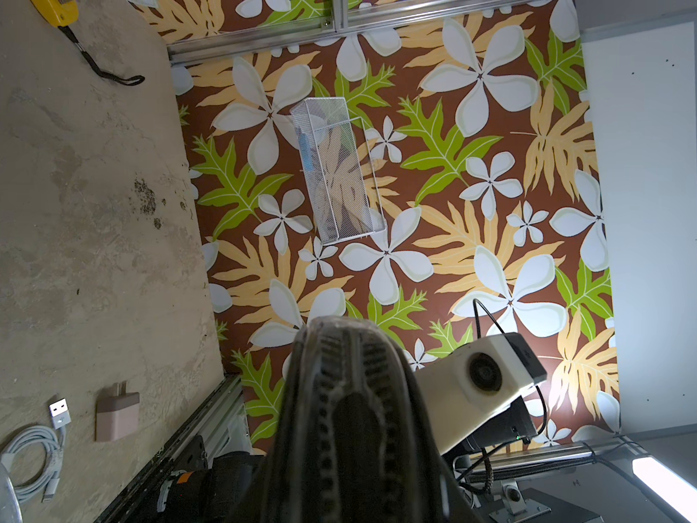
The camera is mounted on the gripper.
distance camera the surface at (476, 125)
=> 27.1 in
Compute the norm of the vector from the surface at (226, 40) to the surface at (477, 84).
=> 23.2 in
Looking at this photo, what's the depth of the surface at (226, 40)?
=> 26.3 in
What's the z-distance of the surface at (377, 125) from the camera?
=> 27.3 in
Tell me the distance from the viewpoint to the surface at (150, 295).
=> 18.7 in
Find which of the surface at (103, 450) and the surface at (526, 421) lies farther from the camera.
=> the surface at (103, 450)
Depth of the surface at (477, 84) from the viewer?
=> 27.0 in
